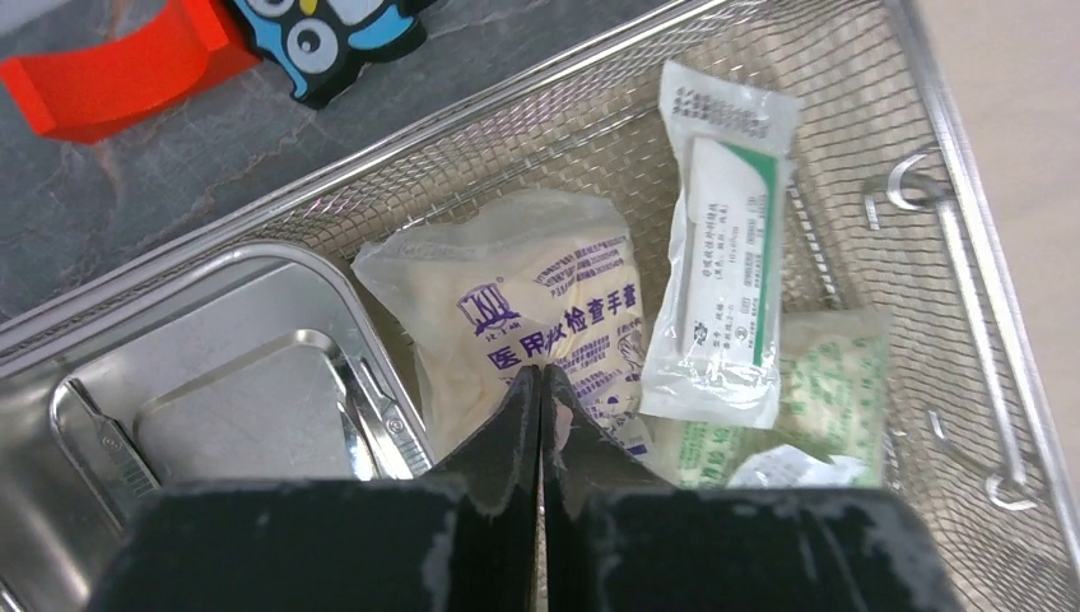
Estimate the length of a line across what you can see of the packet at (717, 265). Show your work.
True size ~ 12.8 cm
Opposite edges: (706, 421), (731, 83)
Size in the image = sqrt((731 - 706)**2 + (421 - 83)**2) = 339 px
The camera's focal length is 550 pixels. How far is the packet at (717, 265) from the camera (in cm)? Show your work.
Distance = focal length * true size / size in the image = 550 * 12.8 / 339 = 20.8 cm
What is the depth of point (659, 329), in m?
0.193
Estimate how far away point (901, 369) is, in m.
0.232
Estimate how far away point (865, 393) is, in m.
0.207
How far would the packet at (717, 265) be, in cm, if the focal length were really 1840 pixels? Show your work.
Distance = focal length * true size / size in the image = 1840 * 12.8 / 339 = 69.5 cm
